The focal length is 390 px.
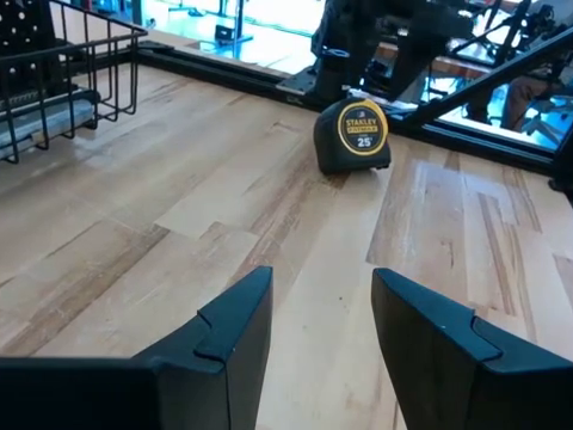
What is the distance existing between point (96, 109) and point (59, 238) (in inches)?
7.00

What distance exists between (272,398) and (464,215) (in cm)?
31.4

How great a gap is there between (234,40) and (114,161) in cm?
370.4

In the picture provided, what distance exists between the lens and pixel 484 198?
47.2 cm

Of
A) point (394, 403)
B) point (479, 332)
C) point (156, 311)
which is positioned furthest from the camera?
point (156, 311)

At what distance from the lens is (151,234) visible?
1.051 ft

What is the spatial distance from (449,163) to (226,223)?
35.6 centimetres

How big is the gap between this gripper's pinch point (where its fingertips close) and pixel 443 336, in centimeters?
4.7

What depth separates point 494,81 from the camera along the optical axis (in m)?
0.517

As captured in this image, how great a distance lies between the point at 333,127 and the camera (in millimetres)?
425

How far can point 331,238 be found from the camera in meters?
0.356

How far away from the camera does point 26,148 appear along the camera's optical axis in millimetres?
378

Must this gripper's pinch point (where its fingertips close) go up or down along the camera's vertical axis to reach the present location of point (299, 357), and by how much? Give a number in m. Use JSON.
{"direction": "down", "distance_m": 0.071}

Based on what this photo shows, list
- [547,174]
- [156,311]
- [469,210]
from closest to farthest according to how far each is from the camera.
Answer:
[156,311], [469,210], [547,174]

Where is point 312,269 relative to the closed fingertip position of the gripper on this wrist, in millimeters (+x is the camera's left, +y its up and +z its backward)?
(-11, -25, -208)

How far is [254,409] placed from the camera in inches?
3.18

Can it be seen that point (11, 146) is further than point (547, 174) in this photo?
No

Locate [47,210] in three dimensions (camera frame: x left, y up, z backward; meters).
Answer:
(0.202, 0.004, -0.323)

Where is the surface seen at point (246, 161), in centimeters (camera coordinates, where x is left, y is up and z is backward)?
(4.7, 6.2, -45.2)

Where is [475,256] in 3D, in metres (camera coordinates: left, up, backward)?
(-0.182, -0.040, -0.369)

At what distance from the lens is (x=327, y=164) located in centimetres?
44.3

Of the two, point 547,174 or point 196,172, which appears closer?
point 196,172

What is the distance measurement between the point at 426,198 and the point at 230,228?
239 millimetres

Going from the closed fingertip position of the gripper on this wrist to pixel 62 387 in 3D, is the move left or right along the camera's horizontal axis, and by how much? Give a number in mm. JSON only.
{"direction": "left", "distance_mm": 31}

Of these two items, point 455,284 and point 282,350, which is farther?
point 455,284

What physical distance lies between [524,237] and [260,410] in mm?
346

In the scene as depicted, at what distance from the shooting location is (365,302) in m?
0.296
